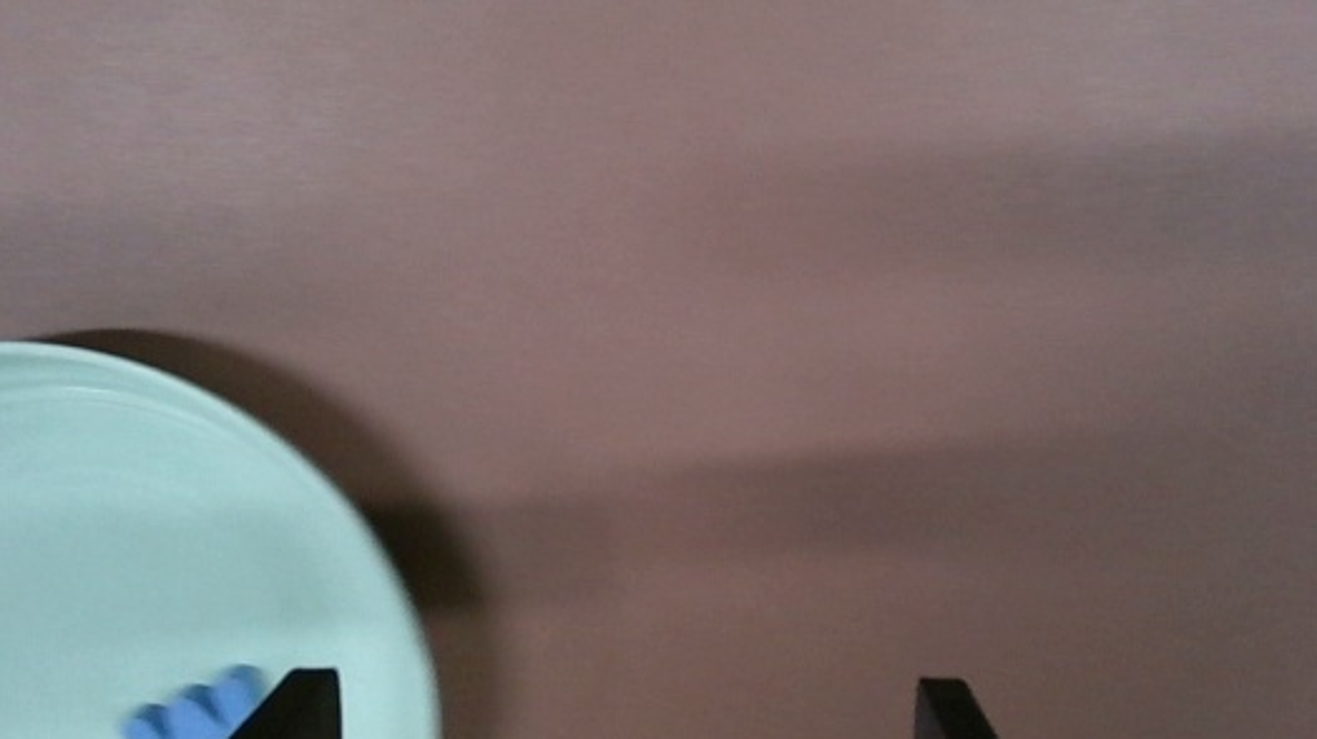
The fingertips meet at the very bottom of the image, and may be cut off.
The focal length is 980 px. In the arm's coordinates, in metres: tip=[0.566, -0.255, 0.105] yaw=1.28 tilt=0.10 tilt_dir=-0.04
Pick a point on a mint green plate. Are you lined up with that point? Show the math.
Mint green plate: at (99, 536)
Where the gripper would land: (644, 506)
Gap right in the image: about -0.154 m
Gap up in the image: about -0.004 m
Image right, in the arm's axes = (cos(yaw), sin(yaw)) = (cos(1.28), sin(1.28)) = (0.287, 0.958)
Image up, in the arm's axes = (-sin(yaw), cos(yaw)) = (-0.958, 0.287)
Move = gap right * image right + gap up * image up = -0.154 * (0.287, 0.958) + (-0.004) * (-0.958, 0.287) = (-0.040, -0.149) m
New position = tip + move = (0.566, -0.255) + (-0.040, -0.149) = (0.526, -0.404) m
Distance to move = sqrt((-0.040)^2 + (-0.149)^2) = 0.154 m
Lined up (within 0.02 m)? 0.154 >= 0.02, so no
